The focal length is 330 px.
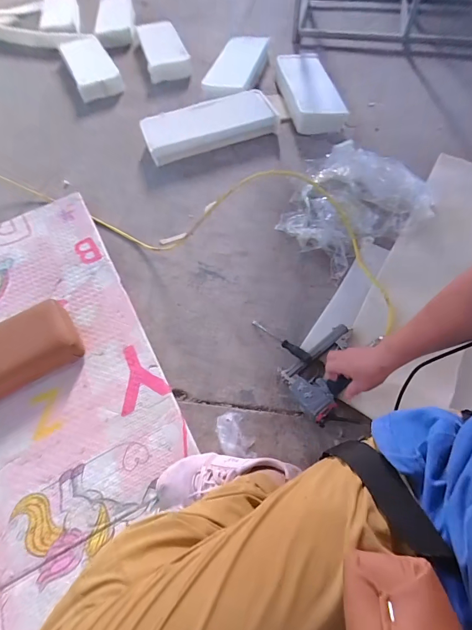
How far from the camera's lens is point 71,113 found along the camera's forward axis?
1.173 metres

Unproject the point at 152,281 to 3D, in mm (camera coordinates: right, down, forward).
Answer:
(-216, -86, 844)

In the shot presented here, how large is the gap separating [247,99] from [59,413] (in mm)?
1041

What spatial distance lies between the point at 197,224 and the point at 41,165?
599 millimetres

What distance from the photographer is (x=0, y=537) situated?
564 millimetres

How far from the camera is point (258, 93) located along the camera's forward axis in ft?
3.624

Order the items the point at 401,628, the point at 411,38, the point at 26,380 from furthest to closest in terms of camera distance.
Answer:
the point at 411,38, the point at 26,380, the point at 401,628

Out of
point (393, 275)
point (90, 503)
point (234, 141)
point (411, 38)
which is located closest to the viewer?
point (90, 503)

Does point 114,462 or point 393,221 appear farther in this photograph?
point 393,221

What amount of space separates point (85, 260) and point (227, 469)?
25.54 inches

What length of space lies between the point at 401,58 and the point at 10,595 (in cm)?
193.2

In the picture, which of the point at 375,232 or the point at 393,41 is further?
the point at 393,41

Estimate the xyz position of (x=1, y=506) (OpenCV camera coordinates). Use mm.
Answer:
(-419, 341, 588)

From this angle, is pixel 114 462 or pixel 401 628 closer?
pixel 401 628

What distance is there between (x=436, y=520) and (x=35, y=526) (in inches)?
24.74

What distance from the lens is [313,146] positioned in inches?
42.68

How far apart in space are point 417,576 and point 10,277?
38.84 inches

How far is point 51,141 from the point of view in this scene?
43.90 inches

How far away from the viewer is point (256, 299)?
2.680 ft

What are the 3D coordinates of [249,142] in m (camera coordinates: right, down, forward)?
(0.042, -0.563, 1.071)

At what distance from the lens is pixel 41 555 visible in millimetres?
549

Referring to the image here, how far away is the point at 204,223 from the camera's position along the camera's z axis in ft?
2.960

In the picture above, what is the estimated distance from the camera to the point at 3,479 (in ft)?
2.008
